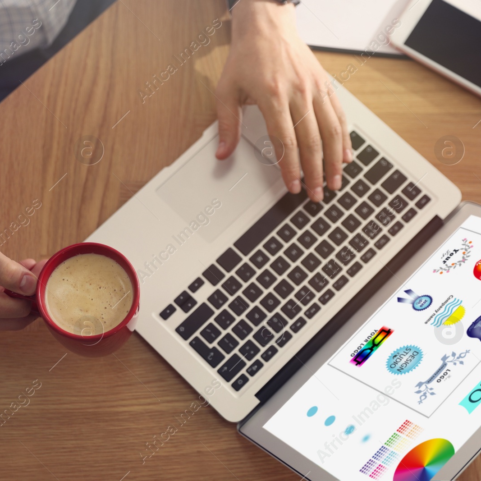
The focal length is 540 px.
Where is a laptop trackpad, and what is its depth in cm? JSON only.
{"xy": [217, 186], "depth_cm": 55.5}
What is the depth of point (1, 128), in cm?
56.8
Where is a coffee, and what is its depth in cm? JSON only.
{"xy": [89, 294], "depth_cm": 45.6}
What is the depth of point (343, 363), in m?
0.485
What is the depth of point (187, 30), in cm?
60.2
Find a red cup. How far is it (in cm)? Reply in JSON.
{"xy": [74, 339], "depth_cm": 42.1}
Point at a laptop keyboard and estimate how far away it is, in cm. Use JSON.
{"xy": [294, 265], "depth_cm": 53.6}
